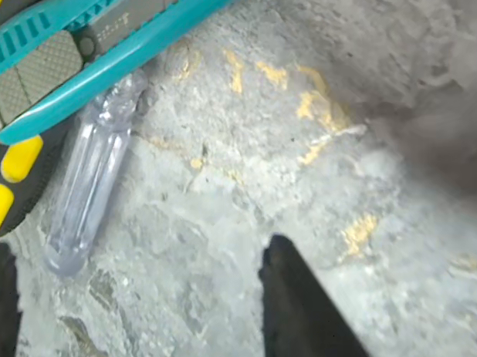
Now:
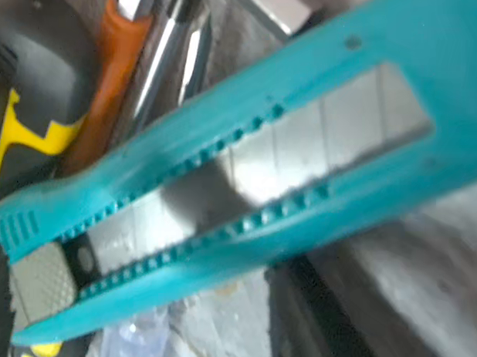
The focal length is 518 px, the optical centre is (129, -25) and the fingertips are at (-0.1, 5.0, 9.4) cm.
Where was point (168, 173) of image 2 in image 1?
out of view
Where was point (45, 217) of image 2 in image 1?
[57, 13]
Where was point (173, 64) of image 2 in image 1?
out of view
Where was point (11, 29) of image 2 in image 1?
out of view
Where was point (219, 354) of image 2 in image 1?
[176, 131]
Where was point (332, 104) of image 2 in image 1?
out of view
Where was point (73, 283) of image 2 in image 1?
[80, 57]
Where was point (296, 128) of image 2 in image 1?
out of view
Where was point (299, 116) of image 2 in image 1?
out of view
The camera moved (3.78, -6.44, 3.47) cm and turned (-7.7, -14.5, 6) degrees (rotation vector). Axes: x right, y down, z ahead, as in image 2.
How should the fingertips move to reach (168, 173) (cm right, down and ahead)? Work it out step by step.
Match in image 1: out of view, so can't triangulate
Depth by eye: about 9.7 cm
Right of the camera: about 0.7 cm
Down from the camera: about 3.5 cm
From the fingertips = (right, down, depth) - fingertips = (0.7, 3.5, 9.7) - (-0.1, 5.0, 9.4) = (0.8, -1.5, 0.3) cm
Between the fingers? maybe
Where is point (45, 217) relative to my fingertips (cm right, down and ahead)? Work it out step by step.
Match in image 1: (57, 13)
Lens distortion: small
Corrected for the turn = (57, 13) rotated by (7.7, 14.5, -6) degrees = (189, -57)
Parallax in y = -57 - 217 = -274 px
Pixels from centre = -57 - (-25) = -32 px
Depth = (focal length * move down - pixels from centre * move ahead) / parallax = (518 * (-6.44) - (-32) * 3.47) / (-274) = (-3335.92 - (-111.04)) / (-274) = -3224.88 / (-274) = 11.8 cm
Right of the camera: about -1.9 cm
Down from the camera: about 5.2 cm
From the fingertips = (right, down, depth) - fingertips = (-1.9, 5.2, 11.8) - (-0.1, 5.0, 9.4) = (-1.8, 0.2, 2.4) cm
Between the fingers? no
